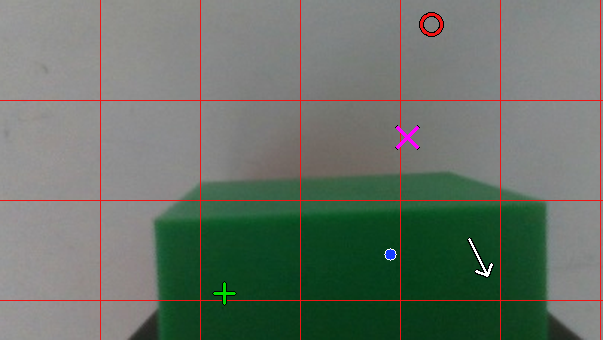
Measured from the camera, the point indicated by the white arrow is 104 millimetres away.
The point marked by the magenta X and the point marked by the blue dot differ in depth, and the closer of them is the point marked by the blue dot.
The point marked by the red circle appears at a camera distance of 190 millimetres.
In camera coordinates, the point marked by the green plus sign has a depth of 104 millimetres.
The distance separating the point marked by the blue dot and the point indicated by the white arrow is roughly 16 millimetres.
